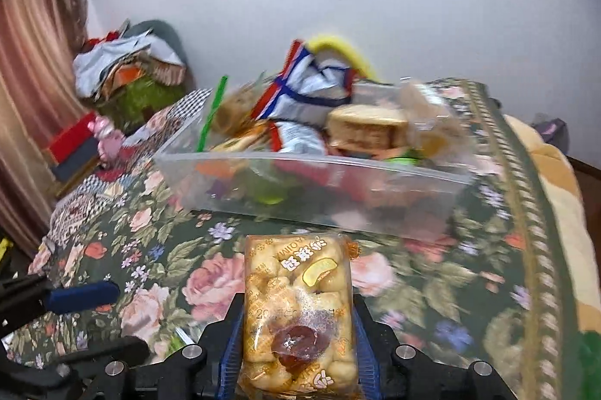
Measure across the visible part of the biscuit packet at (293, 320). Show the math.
Actual size: about 4.1 cm
Opposite edges: (244, 320), (352, 320)
Apparent size = 352 - 244 = 108 px
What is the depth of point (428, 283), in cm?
16.7
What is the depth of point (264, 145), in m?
0.235
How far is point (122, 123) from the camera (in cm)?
129.2
